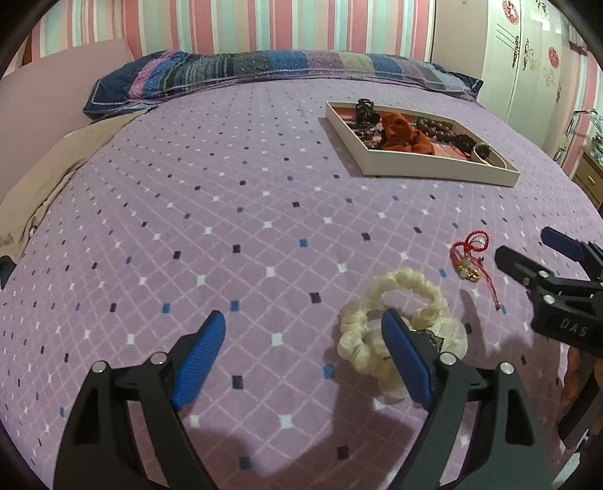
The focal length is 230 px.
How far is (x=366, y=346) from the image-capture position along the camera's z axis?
0.363ft

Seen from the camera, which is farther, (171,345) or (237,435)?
(171,345)

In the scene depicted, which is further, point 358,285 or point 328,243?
point 328,243

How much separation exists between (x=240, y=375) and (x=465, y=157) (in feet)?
1.568

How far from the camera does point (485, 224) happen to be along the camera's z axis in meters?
0.211

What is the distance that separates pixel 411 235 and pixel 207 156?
0.292 meters

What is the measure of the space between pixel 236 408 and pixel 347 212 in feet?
0.604

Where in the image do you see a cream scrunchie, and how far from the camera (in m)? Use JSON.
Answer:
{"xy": [357, 337], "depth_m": 0.114}

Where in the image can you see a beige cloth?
(57, 158)

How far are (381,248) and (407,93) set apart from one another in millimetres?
924

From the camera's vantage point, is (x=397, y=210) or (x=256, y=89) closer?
(x=397, y=210)

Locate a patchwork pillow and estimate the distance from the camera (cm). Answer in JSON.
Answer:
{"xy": [271, 72], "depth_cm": 78.3}

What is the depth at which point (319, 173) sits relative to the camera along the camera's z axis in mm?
266

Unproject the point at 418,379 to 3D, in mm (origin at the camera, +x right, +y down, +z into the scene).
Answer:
(41, 46, 65)

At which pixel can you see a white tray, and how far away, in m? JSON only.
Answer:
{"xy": [433, 166], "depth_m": 0.257}

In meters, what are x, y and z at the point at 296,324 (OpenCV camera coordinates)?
(-0.004, 0.049, 0.142)

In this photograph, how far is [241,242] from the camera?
188mm

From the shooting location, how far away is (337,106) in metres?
0.403

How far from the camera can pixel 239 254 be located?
0.587ft

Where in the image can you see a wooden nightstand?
[590,177]

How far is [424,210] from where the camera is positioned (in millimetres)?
221

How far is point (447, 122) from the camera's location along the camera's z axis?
426 millimetres
